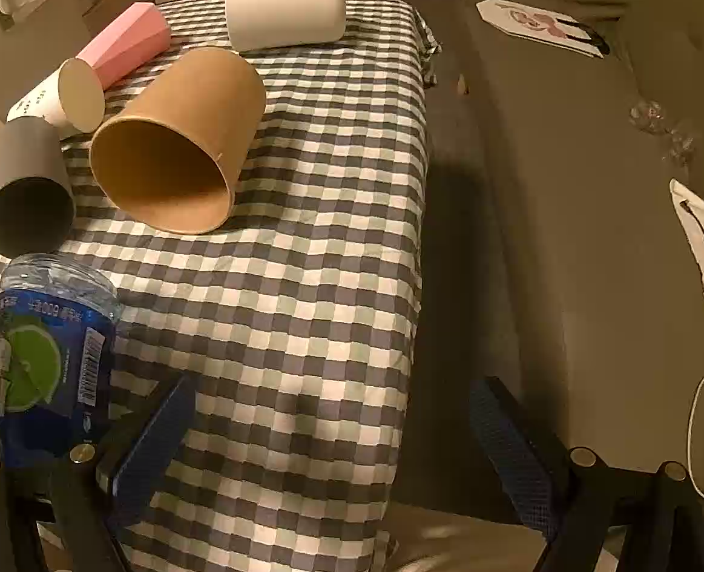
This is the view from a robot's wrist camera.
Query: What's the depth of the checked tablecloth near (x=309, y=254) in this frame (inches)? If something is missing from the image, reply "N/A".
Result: 7.8
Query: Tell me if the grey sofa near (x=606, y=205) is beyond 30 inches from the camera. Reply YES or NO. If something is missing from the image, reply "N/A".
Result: NO
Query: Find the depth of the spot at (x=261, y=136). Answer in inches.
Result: 9.3
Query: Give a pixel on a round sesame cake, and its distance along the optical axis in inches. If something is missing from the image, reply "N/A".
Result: N/A
